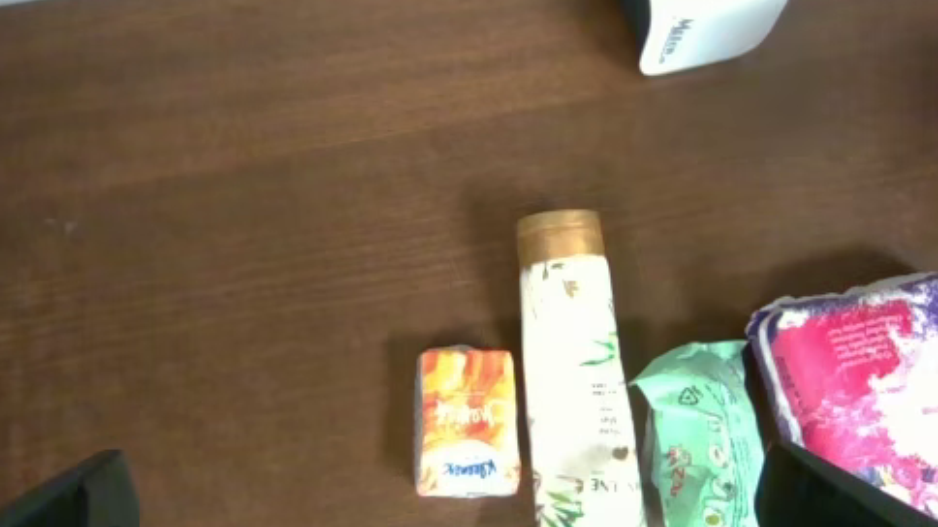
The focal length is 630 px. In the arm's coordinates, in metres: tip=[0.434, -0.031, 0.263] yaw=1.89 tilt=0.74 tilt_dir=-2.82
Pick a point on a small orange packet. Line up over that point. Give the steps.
Small orange packet: at (469, 464)
Where the gripper would land: (449, 456)
Gap right in the picture: about 0.010 m
Gap up in the picture: about -0.003 m
Picture right, in the arm's axes = (cos(yaw), sin(yaw)) = (cos(1.89), sin(1.89)) = (-0.314, 0.949)
Picture up, in the arm's axes = (-sin(yaw), cos(yaw)) = (-0.949, -0.314)
Move = gap right * picture right + gap up * picture up = 0.010 * (-0.314, 0.949) + (-0.003) * (-0.949, -0.314) = (0.000, 0.010) m
Goal = tip + move = (0.434, -0.031) + (0.000, 0.010) = (0.434, -0.021) m
Length of the move = sqrt(0.000^2 + 0.010^2) = 0.010 m
Lined up before moving (within 0.02 m)? 0.010 < 0.02, so yes
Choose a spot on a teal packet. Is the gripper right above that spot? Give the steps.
Teal packet: at (702, 440)
Where the gripper would land: (449, 456)
Gap right in the picture: about 0.125 m
Gap up in the picture: about 0.009 m
Picture right, in the arm's axes = (cos(yaw), sin(yaw)) = (cos(1.89), sin(1.89)) = (-0.314, 0.949)
Picture up, in the arm's axes = (-sin(yaw), cos(yaw)) = (-0.949, -0.314)
Move = gap right * picture right + gap up * picture up = 0.125 * (-0.314, 0.949) + 0.009 * (-0.949, -0.314) = (-0.048, 0.116) m
Goal = tip + move = (0.434, -0.031) + (-0.048, 0.116) = (0.386, 0.085) m
Length of the move = sqrt((-0.048)^2 + 0.116^2) = 0.126 m
Lined up (within 0.02 m)? 0.126 >= 0.02, so no
